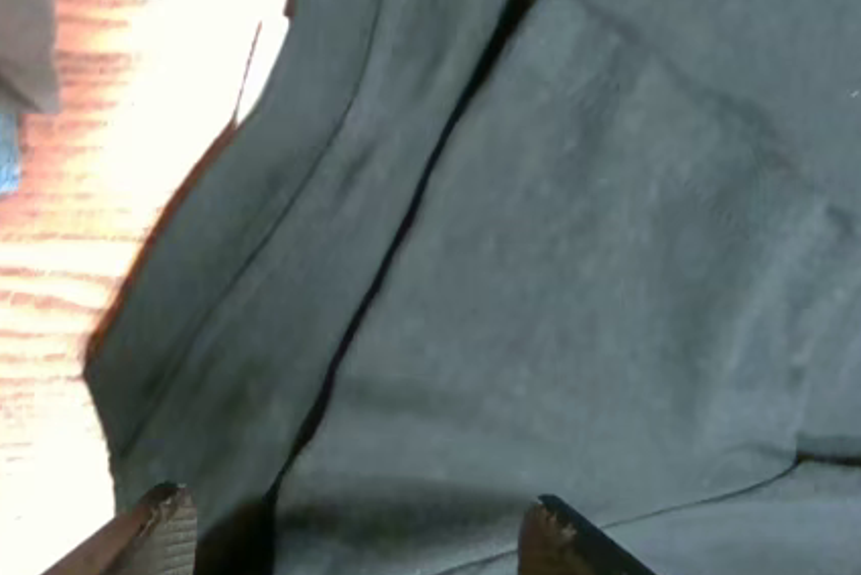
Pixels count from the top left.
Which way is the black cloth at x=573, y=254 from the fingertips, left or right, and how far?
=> I'd say 62 mm right.
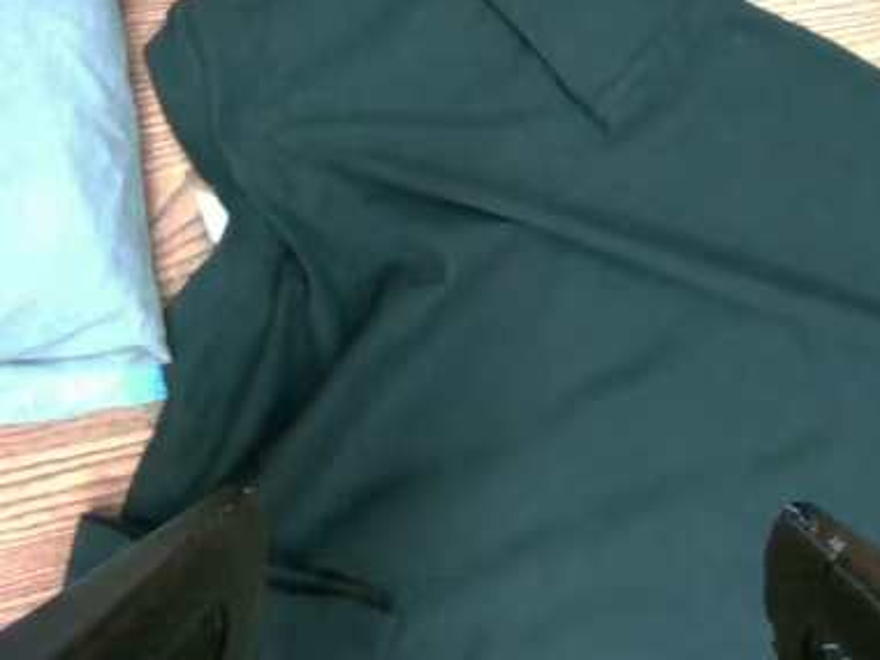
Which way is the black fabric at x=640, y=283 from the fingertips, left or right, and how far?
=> I'd say 63 mm right.
